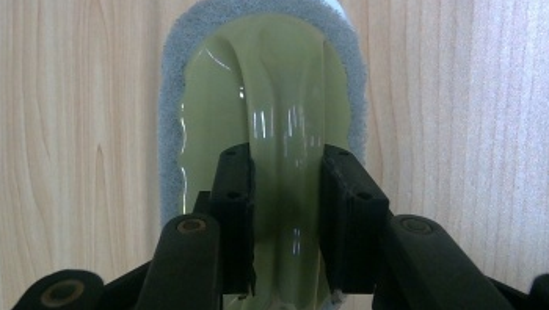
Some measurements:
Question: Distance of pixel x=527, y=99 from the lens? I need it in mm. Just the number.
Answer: 150

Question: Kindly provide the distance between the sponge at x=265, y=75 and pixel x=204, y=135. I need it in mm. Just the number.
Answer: 32

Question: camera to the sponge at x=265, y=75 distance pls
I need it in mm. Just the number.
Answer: 98

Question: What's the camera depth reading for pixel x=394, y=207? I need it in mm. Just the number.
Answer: 169

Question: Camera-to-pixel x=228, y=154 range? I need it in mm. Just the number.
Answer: 98

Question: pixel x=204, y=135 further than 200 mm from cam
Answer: no

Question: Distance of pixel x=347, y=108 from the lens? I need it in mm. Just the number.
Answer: 128

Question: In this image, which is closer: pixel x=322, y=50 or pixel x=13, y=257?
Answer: pixel x=322, y=50

